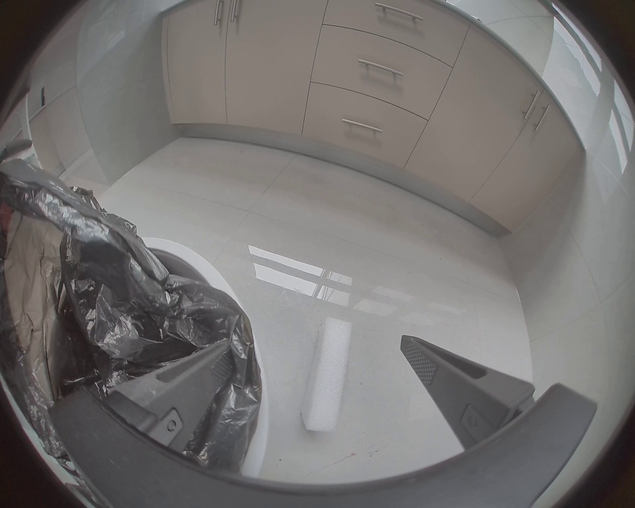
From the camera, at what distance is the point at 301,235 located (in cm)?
46.7

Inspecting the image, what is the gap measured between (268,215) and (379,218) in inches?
14.77

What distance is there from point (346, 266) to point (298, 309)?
16.8cm

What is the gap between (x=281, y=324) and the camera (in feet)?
1.07

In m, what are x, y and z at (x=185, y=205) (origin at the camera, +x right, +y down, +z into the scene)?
(-0.428, -0.158, 0.454)

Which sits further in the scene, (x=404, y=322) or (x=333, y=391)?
(x=404, y=322)

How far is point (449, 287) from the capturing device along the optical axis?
0.47 meters

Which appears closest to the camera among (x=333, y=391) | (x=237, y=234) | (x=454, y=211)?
(x=333, y=391)

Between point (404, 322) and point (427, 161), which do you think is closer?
point (404, 322)

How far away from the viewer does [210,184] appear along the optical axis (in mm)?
527

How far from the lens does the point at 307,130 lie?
0.61 m

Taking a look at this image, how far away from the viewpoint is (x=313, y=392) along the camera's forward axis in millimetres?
201

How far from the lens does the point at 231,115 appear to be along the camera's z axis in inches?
23.20

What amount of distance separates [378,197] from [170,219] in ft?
2.44

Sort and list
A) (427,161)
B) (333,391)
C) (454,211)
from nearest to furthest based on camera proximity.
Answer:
(333,391)
(427,161)
(454,211)

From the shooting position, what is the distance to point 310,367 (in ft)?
0.95

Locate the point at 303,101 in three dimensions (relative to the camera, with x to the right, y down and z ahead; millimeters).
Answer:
(-55, -579, 514)

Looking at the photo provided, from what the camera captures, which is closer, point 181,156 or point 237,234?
point 237,234

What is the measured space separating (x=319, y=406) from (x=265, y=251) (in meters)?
0.34

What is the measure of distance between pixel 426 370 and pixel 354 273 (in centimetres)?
37.0

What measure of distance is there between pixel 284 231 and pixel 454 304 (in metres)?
0.56

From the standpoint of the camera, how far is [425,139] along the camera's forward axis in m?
0.51

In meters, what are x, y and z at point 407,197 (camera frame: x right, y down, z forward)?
(0.415, -0.267, 0.718)
